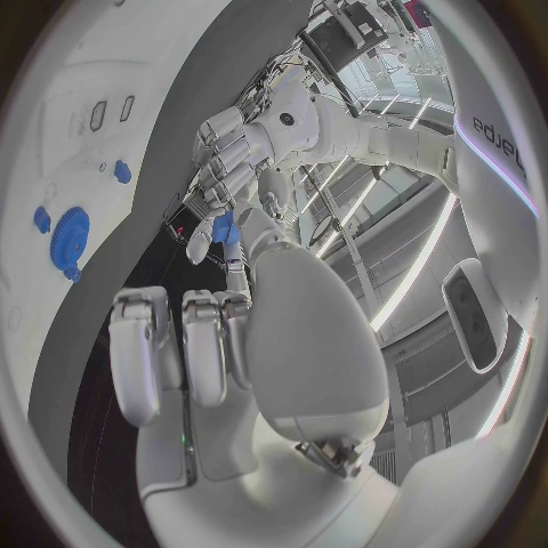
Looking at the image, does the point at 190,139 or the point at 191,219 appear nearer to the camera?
the point at 190,139

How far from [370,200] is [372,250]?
3.854 feet

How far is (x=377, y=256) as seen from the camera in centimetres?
277.0

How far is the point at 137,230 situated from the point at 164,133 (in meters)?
0.237

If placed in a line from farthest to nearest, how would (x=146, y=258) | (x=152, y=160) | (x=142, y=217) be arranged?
(x=146, y=258)
(x=142, y=217)
(x=152, y=160)

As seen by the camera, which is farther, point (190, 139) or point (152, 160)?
point (190, 139)

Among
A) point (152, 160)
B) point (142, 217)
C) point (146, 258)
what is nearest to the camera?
point (152, 160)

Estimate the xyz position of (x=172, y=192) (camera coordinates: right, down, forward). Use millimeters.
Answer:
(-339, -230, 451)

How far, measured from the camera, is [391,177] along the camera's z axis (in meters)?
3.002

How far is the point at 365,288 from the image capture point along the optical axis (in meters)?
2.201

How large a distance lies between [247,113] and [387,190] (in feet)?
13.678

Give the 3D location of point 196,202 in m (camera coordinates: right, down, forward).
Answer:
(-0.532, -0.419, 1.015)

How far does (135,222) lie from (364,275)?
279.0cm

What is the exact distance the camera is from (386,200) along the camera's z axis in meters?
2.931

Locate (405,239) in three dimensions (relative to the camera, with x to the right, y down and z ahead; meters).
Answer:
(2.741, -0.555, 2.335)

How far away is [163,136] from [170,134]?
2.2 centimetres

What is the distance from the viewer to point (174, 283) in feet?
2.565

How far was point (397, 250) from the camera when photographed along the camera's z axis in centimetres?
246.8

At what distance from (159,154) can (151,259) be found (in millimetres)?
681

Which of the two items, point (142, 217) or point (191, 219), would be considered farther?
point (191, 219)

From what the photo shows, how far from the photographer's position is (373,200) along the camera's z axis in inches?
124.39

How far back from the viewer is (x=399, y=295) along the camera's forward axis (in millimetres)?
1282

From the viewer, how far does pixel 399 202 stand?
2.797m
